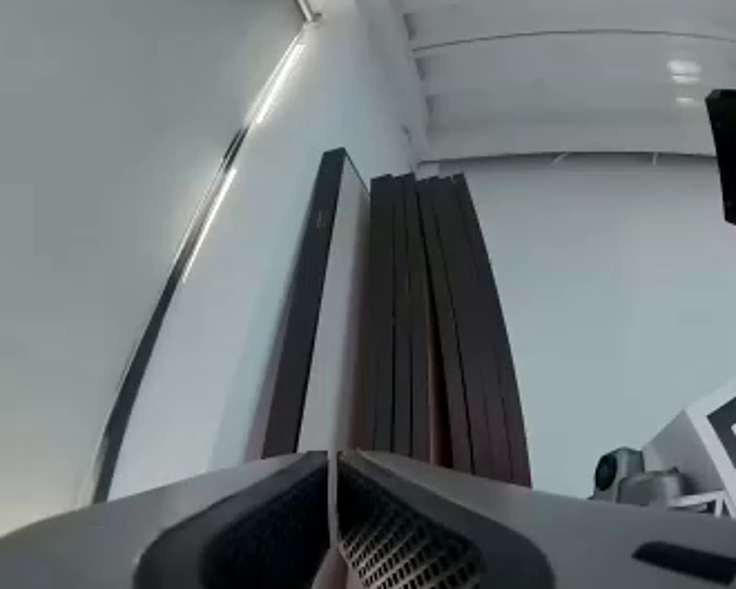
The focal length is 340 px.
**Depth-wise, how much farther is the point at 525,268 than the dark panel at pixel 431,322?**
About 986 millimeters

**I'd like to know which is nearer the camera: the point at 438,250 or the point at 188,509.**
The point at 188,509

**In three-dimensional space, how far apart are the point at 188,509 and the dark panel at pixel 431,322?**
About 650 millimeters

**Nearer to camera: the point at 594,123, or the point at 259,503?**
The point at 259,503

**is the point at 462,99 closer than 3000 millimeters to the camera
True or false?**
True

